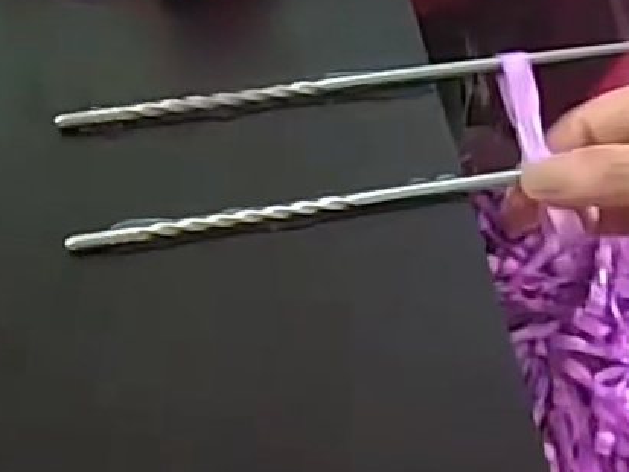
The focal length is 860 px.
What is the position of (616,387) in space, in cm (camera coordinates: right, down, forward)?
(20.1, 9.9, 63.2)

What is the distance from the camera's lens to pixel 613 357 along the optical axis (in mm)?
652

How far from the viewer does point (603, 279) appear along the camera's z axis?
2.206 feet

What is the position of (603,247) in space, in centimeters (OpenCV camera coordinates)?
(21.5, 0.5, 68.7)

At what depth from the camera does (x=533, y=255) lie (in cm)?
68.8

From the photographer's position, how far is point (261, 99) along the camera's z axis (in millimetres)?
326

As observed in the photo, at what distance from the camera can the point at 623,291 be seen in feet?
2.26

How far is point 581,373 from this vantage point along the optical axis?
647mm

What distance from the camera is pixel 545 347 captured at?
0.66 m

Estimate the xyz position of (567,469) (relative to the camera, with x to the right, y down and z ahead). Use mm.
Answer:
(169, 156, 640)

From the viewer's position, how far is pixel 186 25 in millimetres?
370

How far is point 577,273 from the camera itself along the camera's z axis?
2.261 feet
